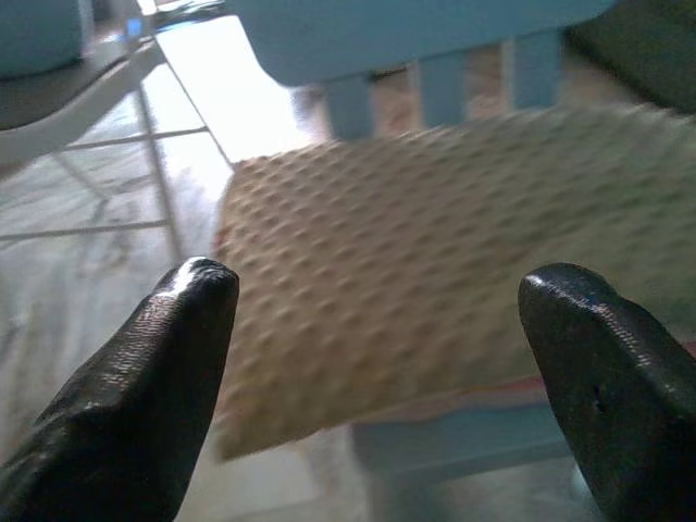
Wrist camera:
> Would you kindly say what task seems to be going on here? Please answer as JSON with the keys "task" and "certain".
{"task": "possibly reaching for or handling the tan, bumpy-textured item between the gripper's fingers", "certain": false}
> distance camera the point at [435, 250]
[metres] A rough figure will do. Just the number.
0.28
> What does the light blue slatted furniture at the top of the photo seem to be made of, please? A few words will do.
Probably plastic
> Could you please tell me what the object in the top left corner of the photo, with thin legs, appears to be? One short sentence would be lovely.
It appears to be part of a chair or stool with thin metal legs.
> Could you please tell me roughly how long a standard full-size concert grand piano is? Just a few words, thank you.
About 2.7 metres (9 feet)
